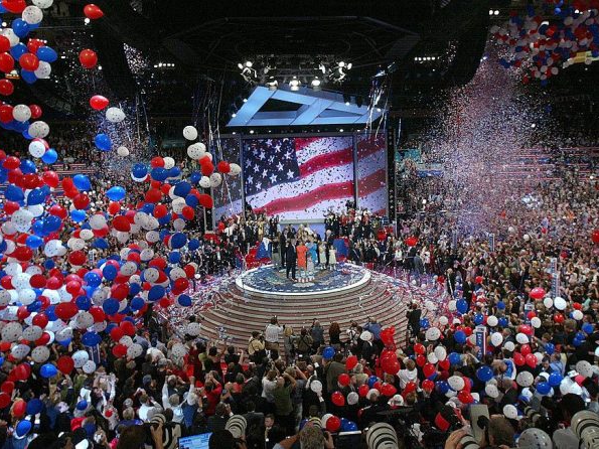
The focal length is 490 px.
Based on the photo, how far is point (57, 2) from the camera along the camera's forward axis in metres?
18.5

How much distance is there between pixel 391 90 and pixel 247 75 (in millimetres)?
6678

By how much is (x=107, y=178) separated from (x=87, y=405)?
741 inches

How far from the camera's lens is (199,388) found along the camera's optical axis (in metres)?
6.59

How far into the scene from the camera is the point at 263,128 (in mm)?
21437

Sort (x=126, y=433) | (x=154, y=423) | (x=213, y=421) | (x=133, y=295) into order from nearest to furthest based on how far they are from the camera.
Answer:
1. (x=126, y=433)
2. (x=154, y=423)
3. (x=213, y=421)
4. (x=133, y=295)

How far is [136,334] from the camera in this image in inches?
326

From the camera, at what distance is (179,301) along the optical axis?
7757 millimetres

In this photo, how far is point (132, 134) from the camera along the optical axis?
81.2ft

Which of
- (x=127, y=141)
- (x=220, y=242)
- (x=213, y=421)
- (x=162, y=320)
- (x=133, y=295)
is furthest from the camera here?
(x=127, y=141)

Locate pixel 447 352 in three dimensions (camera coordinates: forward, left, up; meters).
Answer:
(7.67, -2.29, -1.99)

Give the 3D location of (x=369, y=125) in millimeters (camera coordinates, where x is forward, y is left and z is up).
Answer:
(21802, -3100, 4365)

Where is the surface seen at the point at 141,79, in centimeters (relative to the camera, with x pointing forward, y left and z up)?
(2141, 687, 632)

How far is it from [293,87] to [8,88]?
926cm

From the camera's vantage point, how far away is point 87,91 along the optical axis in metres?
21.1

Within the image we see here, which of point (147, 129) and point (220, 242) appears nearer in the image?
point (220, 242)

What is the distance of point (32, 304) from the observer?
6.77 m

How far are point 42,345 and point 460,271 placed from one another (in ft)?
32.0

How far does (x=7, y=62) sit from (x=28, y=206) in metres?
2.04

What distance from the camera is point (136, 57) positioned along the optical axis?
1628cm

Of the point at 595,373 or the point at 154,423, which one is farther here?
the point at 595,373

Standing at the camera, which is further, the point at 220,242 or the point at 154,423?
the point at 220,242

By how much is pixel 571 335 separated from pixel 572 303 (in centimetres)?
168
